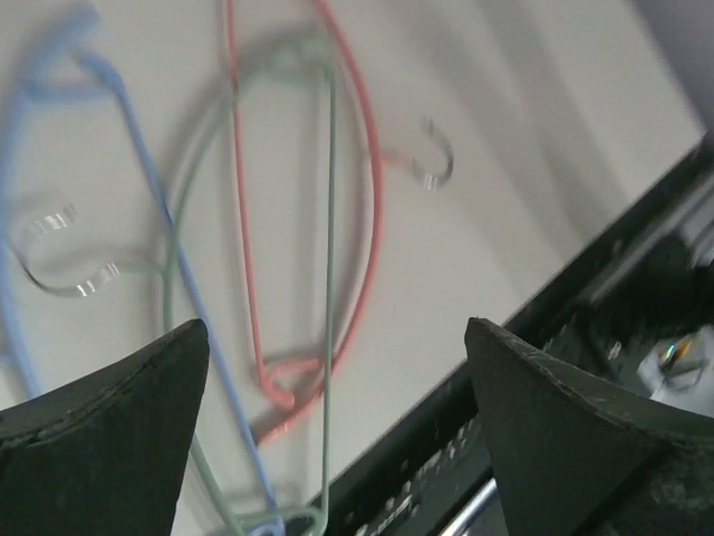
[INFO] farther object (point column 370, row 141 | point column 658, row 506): point column 370, row 141
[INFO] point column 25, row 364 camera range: 27.6 cm
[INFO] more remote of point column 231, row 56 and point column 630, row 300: point column 630, row 300
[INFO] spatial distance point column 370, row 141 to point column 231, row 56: 12.9 cm
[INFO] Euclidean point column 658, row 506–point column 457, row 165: 40.6 cm
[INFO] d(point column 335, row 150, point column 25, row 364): 26.3 cm
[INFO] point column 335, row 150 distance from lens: 39.3 cm
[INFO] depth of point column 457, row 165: 44.4 cm
